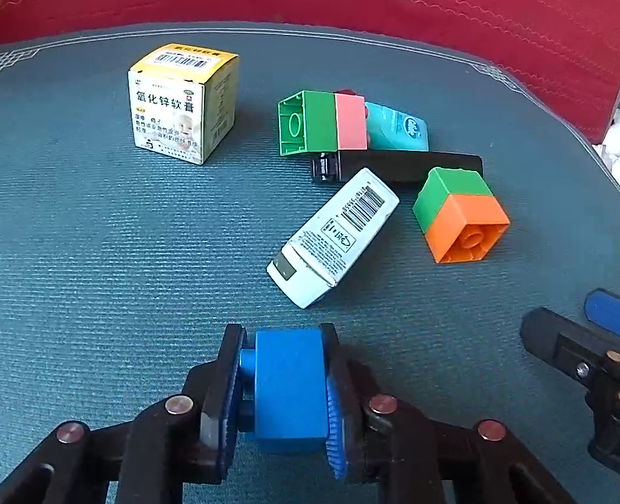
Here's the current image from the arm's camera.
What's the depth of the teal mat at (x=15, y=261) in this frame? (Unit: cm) About 12.6 cm from the camera.
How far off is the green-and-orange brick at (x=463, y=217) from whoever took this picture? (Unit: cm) The depth is 15.5 cm.
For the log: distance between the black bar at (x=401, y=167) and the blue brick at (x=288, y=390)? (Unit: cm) 13.3 cm or so.
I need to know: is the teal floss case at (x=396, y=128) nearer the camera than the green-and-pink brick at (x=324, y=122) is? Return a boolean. False
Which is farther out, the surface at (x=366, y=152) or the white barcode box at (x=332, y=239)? The farther one is the surface at (x=366, y=152).
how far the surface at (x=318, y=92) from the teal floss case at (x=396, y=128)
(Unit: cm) Just about 7.0 cm.
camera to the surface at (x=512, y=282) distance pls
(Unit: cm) I'd say 17.7 cm.
